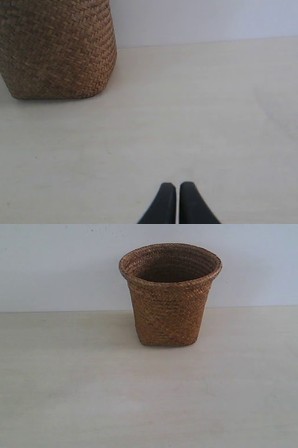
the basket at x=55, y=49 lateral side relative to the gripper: Left.
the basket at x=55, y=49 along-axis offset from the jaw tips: 33.0cm.
